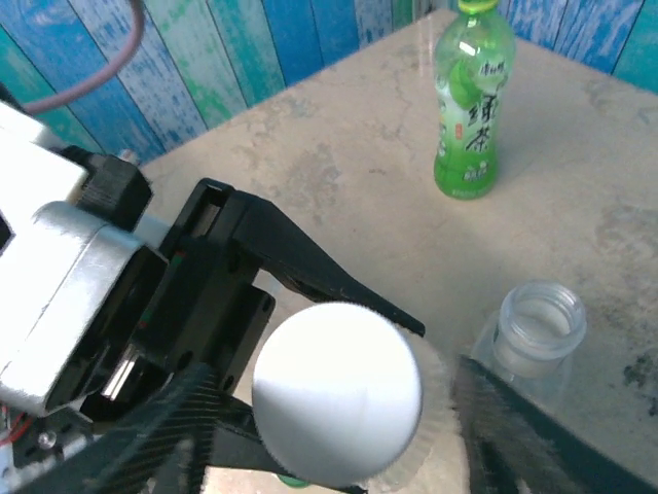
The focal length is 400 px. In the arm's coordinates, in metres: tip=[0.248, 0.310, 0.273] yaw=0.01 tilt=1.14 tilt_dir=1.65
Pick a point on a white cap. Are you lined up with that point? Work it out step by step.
White cap: pixel (337, 392)
Where the gripper would land, going straight down: (335, 382)
Offset right in the picture ~ 0.002 m
Offset up in the picture ~ -0.004 m
Picture right, in the arm's axes = (cos(yaw), sin(yaw)) = (cos(0.01), sin(0.01)) = (1.000, 0.010)
Picture up, in the arm's axes = (-sin(yaw), cos(yaw)) = (-0.010, 1.000)
Move = offset right * picture right + offset up * picture up = 0.002 * (1.000, 0.010) + (-0.004) * (-0.010, 1.000) = (0.002, -0.004) m
Target = tip + move = (0.248, 0.310) + (0.002, -0.004) = (0.250, 0.306) m
Length of the move = sqrt(0.002**2 + (-0.004)**2) = 0.004 m
Lined up (within 0.02 m)? 0.004 < 0.02, so yes
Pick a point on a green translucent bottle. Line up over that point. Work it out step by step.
Green translucent bottle: pixel (474, 103)
Where the gripper would land, going straight down: (335, 382)
Offset right in the picture ~ 0.104 m
Offset up in the picture ~ 0.282 m
Picture right, in the arm's axes = (cos(yaw), sin(yaw)) = (cos(0.01), sin(0.01)) = (1.000, 0.010)
Picture up, in the arm's axes = (-sin(yaw), cos(yaw)) = (-0.010, 1.000)
Move = offset right * picture right + offset up * picture up = 0.104 * (1.000, 0.010) + 0.282 * (-0.010, 1.000) = (0.101, 0.283) m
Target = tip + move = (0.248, 0.310) + (0.101, 0.283) = (0.349, 0.593) m
Length of the move = sqrt(0.101**2 + 0.283**2) = 0.300 m
Lined up before the move (within 0.02 m)? 0.300 >= 0.02, so no
